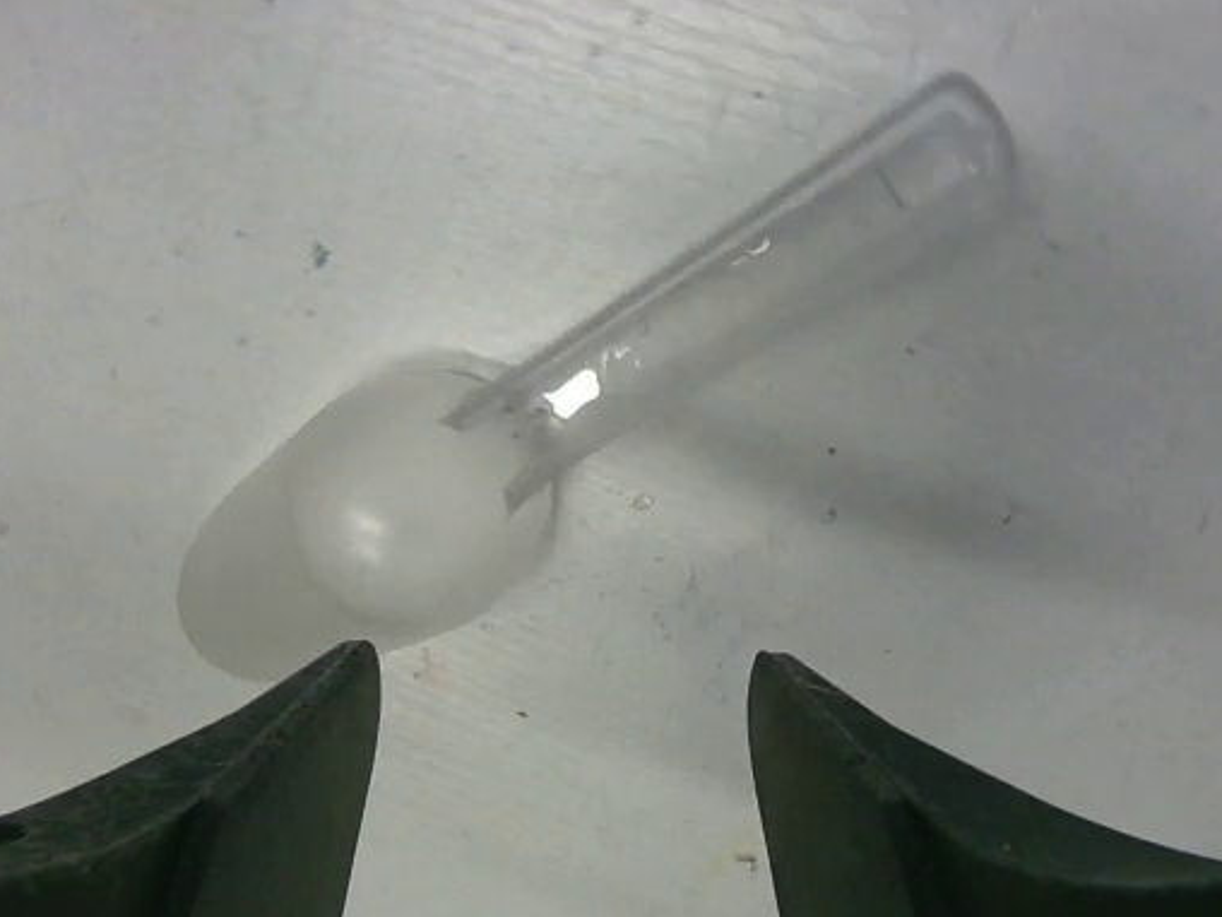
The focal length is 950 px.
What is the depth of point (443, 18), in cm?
19.3
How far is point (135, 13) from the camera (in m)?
0.206
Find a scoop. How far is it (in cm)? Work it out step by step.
Pixel: (398, 516)
Opposite edges: (207, 659), (970, 80)
Size in the image = √((970 - 207)² + (659 - 80)²) = 958 px
Real size ≈ 23.7 cm
Depth = focal length · real size / size in the image = 950 · 23.7 / 958 = 23.5 cm
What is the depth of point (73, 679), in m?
0.288
